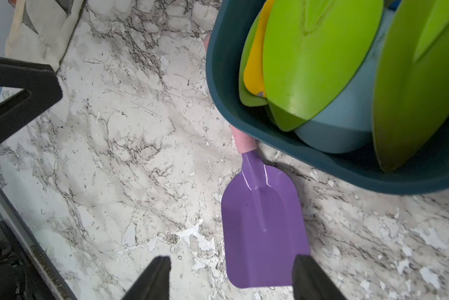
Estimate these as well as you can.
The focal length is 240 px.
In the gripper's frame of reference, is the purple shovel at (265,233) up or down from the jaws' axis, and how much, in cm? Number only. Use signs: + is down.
6.9
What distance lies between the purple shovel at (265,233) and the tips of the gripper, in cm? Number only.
11.2
